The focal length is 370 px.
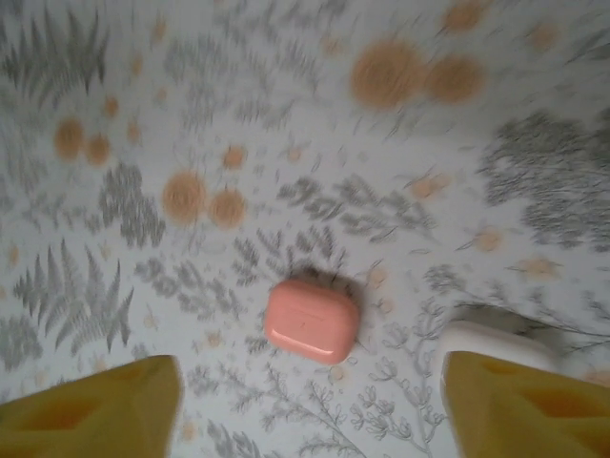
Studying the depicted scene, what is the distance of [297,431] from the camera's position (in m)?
0.250

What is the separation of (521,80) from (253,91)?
0.175 m

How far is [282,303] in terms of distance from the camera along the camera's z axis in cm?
23.5

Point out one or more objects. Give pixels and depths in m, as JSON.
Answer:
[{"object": "flowery counter", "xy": [191, 114], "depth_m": 0.293}, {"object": "white plastic case", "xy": [496, 342], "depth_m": 0.193}]

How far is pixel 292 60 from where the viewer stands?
263mm

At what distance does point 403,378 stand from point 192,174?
210 millimetres

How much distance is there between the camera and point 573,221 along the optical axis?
0.649 feet

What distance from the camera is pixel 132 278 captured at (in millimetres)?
308

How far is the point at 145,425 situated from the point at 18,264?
381 mm

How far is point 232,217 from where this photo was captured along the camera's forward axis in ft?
0.902

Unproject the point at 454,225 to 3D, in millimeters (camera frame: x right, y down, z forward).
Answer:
(86, -2, 219)

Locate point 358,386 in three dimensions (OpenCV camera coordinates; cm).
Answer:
(3.2, 10.0, 23.6)

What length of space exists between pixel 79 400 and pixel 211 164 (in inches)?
9.06

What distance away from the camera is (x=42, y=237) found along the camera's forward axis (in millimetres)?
351

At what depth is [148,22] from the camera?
0.313m

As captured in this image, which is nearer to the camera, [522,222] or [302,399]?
[522,222]

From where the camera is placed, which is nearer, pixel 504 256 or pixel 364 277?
pixel 504 256

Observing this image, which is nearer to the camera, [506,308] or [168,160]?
[506,308]
